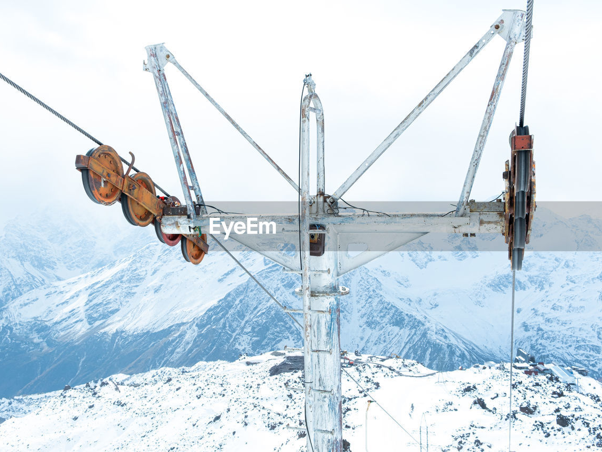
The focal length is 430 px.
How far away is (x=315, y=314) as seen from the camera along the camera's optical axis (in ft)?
21.9

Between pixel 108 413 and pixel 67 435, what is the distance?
341cm

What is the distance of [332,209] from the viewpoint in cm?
674

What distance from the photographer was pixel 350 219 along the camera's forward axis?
6.42m

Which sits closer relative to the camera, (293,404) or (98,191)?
(98,191)

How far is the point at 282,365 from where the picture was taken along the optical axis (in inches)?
1606

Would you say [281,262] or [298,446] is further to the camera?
[298,446]

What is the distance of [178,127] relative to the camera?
23.1 ft

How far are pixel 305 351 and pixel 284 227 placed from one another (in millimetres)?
1975

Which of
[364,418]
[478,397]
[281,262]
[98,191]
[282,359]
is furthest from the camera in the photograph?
[282,359]

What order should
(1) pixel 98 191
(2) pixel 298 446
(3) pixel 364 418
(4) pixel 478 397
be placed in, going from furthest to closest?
(4) pixel 478 397 → (3) pixel 364 418 → (2) pixel 298 446 → (1) pixel 98 191

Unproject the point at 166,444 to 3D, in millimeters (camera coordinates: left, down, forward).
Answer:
(8354, 13547, 26490)

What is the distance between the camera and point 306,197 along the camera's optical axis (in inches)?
239

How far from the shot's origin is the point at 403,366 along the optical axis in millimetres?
41300

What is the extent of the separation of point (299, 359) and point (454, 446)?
2579 centimetres

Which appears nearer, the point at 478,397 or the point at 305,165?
the point at 305,165

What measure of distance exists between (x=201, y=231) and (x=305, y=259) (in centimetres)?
200

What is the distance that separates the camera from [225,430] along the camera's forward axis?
81.2 feet

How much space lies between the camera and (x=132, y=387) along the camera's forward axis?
147 feet

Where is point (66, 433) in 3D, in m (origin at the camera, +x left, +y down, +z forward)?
(20.01, 17.67, 36.28)

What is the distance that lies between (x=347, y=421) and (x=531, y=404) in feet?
36.6

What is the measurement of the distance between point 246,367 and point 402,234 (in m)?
41.9

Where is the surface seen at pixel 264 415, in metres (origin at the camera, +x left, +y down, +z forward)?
(2.15, 11.16, 25.19)
